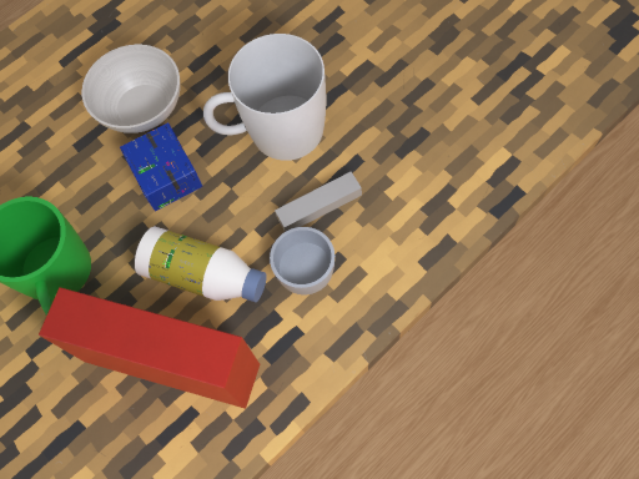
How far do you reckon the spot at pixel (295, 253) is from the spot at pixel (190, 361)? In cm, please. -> 18.0 centimeters
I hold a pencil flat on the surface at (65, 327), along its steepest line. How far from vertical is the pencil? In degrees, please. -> 90°
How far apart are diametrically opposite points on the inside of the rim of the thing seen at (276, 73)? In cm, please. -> 9.0 centimeters
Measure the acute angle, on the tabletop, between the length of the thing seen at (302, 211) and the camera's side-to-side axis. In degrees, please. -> 28°
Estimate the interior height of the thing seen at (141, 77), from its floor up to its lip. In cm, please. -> 4.1 centimeters
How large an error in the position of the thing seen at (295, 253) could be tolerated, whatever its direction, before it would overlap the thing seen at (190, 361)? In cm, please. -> 7.4 centimeters
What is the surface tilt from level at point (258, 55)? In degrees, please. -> 89°
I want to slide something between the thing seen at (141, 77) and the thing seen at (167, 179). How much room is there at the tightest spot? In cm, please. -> 0.7 centimeters
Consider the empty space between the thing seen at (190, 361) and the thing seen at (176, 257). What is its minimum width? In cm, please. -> 4.3 centimeters
